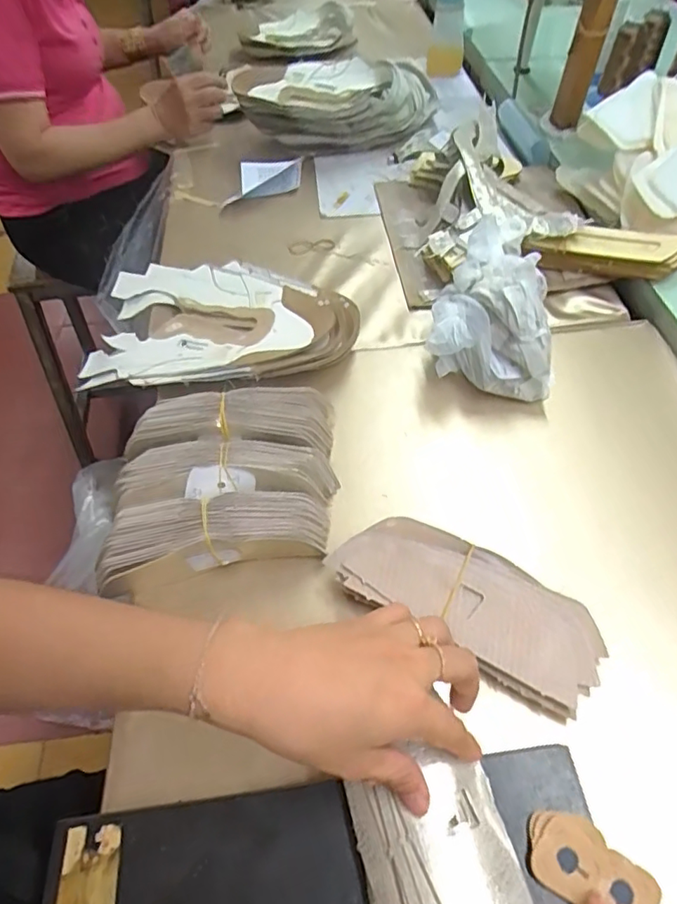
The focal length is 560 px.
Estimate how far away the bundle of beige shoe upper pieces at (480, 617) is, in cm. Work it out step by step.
Edges: (354, 536), (599, 684)
Real span: about 20.8 cm
Apparent span = sqrt((599 - 354)^2 + (684 - 536)^2) = 286 px
Depth = focal length * real span / apparent span = 560 * 20.8 / 286 = 40.7 cm
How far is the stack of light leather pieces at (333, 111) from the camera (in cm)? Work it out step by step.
Edges: (243, 114), (436, 94)
Real span: about 30.6 cm
Apparent span = sqrt((436 - 243)^2 + (114 - 94)^2) = 194 px
Depth = focal length * real span / apparent span = 560 * 30.6 / 194 = 88.3 cm
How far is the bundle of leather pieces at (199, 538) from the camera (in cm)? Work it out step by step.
Edges: (98, 562), (329, 513)
Real span: about 18.2 cm
Apparent span = sqrt((329 - 98)^2 + (562 - 513)^2) = 236 px
Depth = focal length * real span / apparent span = 560 * 18.2 / 236 = 43.2 cm
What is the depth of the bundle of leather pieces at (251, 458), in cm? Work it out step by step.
Edges: (117, 478), (334, 472)
Real span: about 17.9 cm
Apparent span = sqrt((334 - 117)^2 + (478 - 472)^2) = 217 px
Depth = focal length * real span / apparent span = 560 * 17.9 / 217 = 46.2 cm
